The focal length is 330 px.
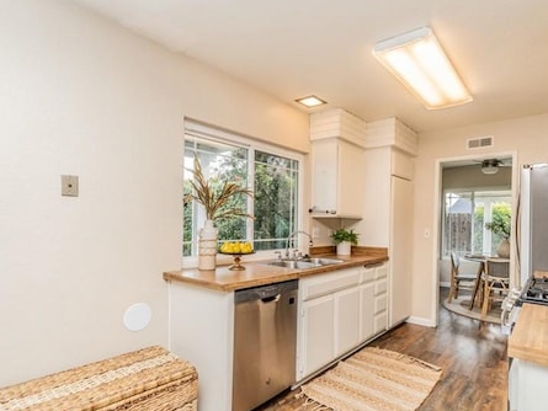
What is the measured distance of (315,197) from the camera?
3661 millimetres

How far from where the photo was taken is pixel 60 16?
78.7 inches

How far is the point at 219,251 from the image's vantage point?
2743 mm

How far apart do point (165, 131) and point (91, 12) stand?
0.75 meters

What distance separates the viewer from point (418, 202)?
13.7ft

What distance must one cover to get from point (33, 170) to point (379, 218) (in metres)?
3.14

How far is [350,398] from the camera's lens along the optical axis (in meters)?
2.29

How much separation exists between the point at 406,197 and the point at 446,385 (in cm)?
223

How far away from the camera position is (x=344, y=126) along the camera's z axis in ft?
11.5

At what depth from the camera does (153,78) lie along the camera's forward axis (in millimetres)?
2369

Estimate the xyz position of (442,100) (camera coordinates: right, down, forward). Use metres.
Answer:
(1.50, -0.93, 2.86)

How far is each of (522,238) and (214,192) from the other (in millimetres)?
2346

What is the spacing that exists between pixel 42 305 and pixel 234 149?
1790 millimetres

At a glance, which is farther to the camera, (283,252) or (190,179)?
(283,252)

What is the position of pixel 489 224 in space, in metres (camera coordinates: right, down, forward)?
(4.18, 0.37, 6.05)

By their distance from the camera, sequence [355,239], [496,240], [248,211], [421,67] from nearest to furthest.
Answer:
[421,67] < [248,211] < [355,239] < [496,240]

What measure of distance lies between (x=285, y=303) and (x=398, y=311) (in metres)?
2.14

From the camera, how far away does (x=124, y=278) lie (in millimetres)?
2167

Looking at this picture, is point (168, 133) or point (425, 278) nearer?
point (168, 133)

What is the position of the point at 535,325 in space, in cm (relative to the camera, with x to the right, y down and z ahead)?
(91, 42, 105)

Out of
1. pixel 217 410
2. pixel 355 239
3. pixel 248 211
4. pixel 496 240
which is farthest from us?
pixel 496 240

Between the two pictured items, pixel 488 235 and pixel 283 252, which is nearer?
pixel 283 252

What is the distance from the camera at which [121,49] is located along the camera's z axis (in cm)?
223
